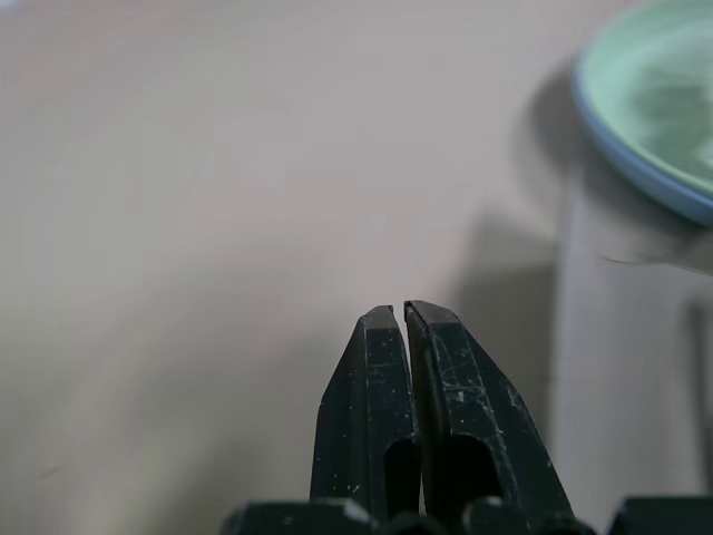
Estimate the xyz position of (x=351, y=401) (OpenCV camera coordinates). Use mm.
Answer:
(-1, 20, 67)

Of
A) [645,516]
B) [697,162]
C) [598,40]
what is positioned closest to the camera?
[645,516]

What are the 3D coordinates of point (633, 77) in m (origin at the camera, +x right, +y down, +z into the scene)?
(0.139, -0.096, 0.217)

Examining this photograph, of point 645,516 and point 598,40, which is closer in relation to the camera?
point 645,516

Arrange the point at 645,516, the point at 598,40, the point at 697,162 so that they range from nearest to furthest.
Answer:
the point at 645,516
the point at 697,162
the point at 598,40

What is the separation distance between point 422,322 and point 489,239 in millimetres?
108

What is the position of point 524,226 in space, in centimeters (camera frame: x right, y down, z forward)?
(6.9, -1.8, 18.1)

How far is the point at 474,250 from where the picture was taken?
0.577 ft

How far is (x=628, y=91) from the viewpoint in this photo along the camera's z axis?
0.211 metres

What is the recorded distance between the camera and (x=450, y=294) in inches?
6.46

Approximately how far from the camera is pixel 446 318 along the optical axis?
3.28 inches

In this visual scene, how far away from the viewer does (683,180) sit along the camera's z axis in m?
0.159

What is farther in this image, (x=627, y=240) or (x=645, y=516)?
(x=627, y=240)

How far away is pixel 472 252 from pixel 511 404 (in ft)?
0.381

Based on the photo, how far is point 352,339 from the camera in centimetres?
8.1

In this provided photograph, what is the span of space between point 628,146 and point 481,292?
8.6 cm

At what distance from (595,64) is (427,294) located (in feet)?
0.504

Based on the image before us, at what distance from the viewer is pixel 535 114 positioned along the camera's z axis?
0.733ft

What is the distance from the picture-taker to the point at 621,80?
0.215m

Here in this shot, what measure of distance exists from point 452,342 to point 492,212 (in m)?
0.125

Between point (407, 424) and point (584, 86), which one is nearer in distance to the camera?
point (407, 424)

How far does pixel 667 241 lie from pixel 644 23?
0.450ft

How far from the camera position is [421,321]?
0.083 metres
